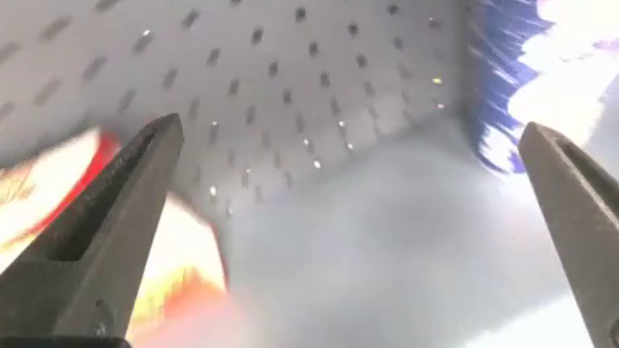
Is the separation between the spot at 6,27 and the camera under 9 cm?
no
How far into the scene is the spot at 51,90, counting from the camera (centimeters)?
Estimated at 21.1 cm.
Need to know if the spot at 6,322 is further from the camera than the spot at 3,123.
no
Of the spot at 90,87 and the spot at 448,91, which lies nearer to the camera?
Closer: the spot at 90,87
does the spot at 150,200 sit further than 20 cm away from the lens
no
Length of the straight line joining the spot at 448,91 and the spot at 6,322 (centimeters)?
~30.2 cm
